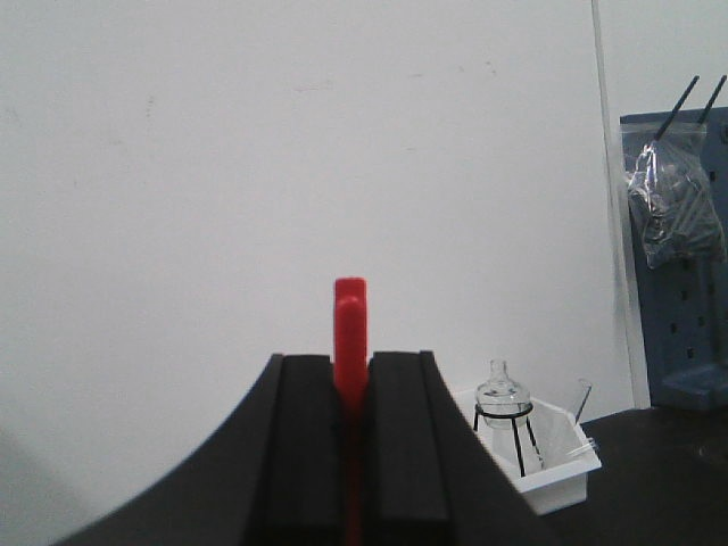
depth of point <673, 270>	107.5 cm
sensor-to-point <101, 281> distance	77.7 cm
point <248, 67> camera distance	84.0 cm
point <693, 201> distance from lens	101.8 cm
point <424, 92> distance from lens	93.4 cm
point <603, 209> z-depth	105.7 cm
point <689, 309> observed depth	109.1 cm
